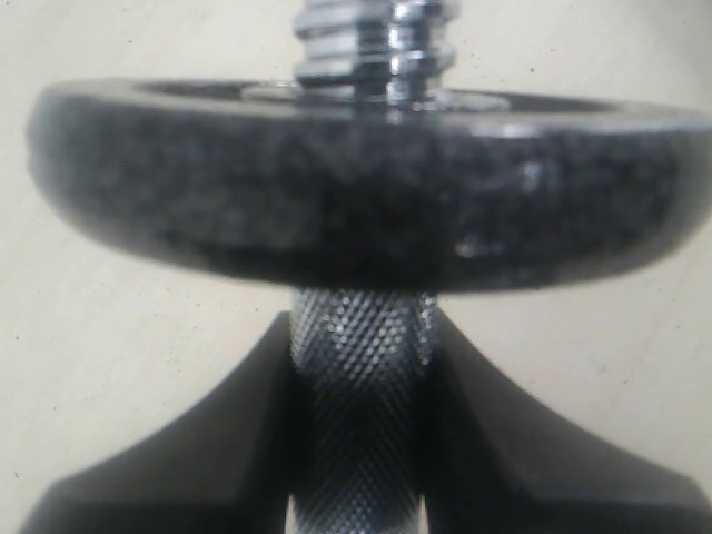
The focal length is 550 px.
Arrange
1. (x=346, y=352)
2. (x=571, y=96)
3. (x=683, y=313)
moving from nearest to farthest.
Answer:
(x=346, y=352)
(x=683, y=313)
(x=571, y=96)

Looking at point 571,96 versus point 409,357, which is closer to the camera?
point 409,357

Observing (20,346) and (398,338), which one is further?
(20,346)

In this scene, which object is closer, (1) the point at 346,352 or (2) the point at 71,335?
(1) the point at 346,352

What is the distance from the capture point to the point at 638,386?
7.44 inches

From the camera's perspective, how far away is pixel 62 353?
27.8 centimetres

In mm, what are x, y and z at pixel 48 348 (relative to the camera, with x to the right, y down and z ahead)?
(-156, 54, 282)

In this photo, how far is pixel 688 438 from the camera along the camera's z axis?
180 mm

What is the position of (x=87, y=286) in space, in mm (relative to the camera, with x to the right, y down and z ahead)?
(-139, 23, 287)

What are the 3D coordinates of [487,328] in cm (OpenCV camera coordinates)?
(5.2, 3.3, 21.2)

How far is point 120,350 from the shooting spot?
0.267 m

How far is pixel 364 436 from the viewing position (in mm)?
92

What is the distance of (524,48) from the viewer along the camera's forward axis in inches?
9.64

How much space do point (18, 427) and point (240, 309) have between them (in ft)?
0.427

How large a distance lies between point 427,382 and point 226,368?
0.541 feet

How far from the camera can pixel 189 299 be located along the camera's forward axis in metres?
0.263

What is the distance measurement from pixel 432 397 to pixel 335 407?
0.018 meters

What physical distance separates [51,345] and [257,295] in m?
0.118

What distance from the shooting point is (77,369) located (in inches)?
10.70

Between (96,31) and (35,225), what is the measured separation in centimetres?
13.3

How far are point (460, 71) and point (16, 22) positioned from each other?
1.071 feet

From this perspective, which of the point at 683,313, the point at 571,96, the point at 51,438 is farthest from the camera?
the point at 51,438

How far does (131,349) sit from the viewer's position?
26.5 centimetres
